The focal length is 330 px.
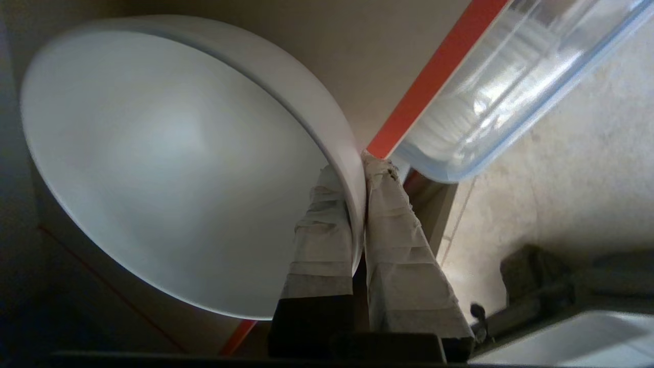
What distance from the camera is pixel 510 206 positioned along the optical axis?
0.635m

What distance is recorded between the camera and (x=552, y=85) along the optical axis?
0.273m

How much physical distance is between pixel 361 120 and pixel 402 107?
19mm

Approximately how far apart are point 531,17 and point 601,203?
446mm

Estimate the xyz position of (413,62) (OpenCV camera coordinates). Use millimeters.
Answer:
(32, -47, 125)

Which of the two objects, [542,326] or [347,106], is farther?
[542,326]

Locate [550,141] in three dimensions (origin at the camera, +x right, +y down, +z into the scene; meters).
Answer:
(0.375, -0.077, 0.554)

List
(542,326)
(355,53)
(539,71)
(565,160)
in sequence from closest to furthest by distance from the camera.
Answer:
(355,53) → (539,71) → (542,326) → (565,160)

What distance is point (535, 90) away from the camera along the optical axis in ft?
0.923

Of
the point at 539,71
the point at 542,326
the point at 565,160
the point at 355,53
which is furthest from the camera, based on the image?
the point at 565,160

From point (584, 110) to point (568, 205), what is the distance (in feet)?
0.560

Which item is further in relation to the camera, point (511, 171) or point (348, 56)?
point (511, 171)

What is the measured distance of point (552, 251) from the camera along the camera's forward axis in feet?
2.070

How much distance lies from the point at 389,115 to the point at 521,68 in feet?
0.706

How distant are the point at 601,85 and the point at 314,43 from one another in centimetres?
55.5

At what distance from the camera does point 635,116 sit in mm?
487

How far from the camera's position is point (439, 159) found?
1.116 feet

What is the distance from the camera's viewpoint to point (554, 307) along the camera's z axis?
45.6 cm

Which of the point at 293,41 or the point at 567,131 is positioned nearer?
the point at 293,41

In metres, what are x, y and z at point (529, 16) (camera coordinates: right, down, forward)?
(0.167, -0.142, 0.271)

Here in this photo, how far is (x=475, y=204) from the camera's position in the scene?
2.187 ft

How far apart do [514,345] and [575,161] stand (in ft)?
1.042

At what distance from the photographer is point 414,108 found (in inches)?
5.29
